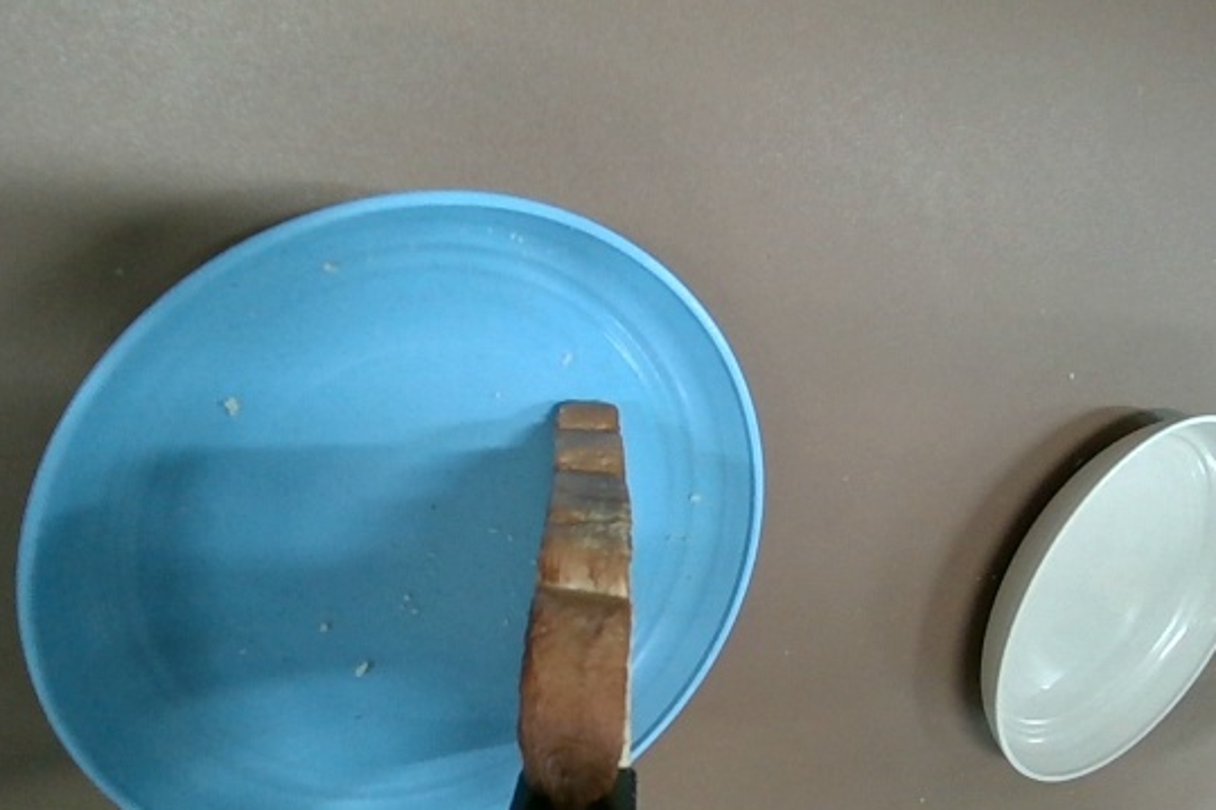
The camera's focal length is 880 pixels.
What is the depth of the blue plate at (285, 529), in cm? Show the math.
Physical size ≈ 18.4 cm
Opposite edges: (59, 734), (714, 327)
Size in the image = sqrt((714 - 59)^2 + (734 - 327)^2) = 771 px
Depth = focal length * physical size / size in the image = 880 * 18.4 / 771 = 21.0 cm
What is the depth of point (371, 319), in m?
0.215
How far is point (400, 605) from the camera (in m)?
0.252
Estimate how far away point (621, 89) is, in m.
0.242
